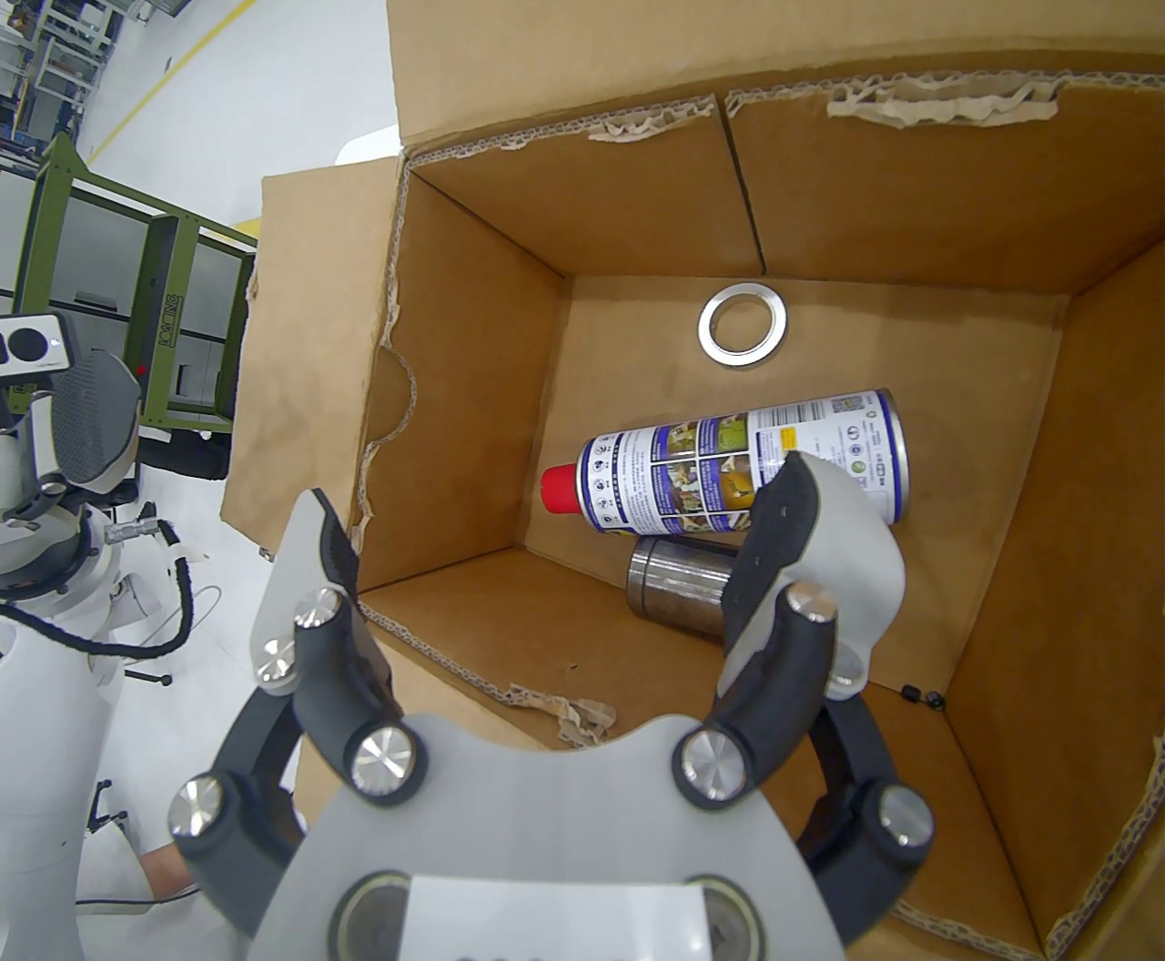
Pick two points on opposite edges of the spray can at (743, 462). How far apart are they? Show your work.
True size ~ 19.9 cm
Edges: (543, 474), (906, 454)
Apparent size = sqrt((906 - 543)**2 + (474 - 454)**2) = 364 px
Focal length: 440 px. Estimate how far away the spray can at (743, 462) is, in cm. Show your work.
Distance from the camera = focal length * true size / apparent size = 440 * 19.9 / 364 = 24.1 cm
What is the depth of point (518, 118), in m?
0.16
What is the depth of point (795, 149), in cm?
14.2
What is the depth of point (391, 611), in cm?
22.5
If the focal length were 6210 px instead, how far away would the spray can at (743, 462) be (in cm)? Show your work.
Distance from the camera = focal length * true size / apparent size = 6210 * 19.9 / 364 = 339.5 cm
